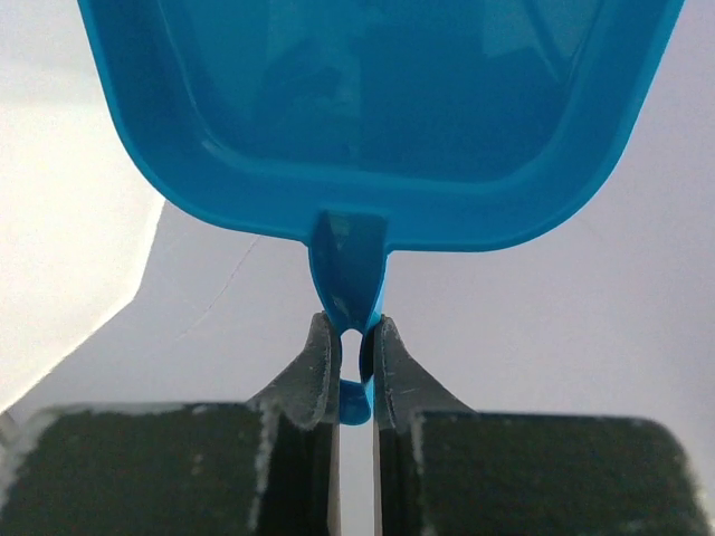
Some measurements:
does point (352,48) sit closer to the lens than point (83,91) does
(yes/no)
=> yes
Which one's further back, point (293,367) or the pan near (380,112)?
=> the pan near (380,112)
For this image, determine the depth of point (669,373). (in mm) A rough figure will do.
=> 282 mm
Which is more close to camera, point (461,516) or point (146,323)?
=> point (461,516)
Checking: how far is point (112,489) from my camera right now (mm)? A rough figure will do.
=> 31 mm
